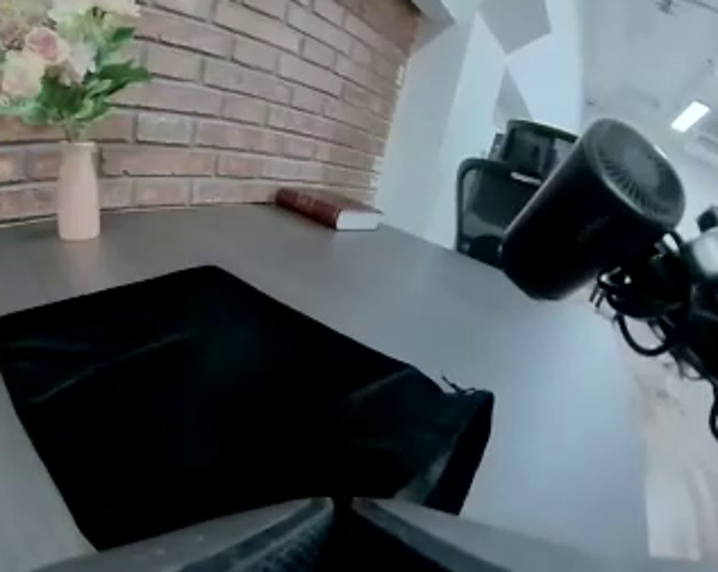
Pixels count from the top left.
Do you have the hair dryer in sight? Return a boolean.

False

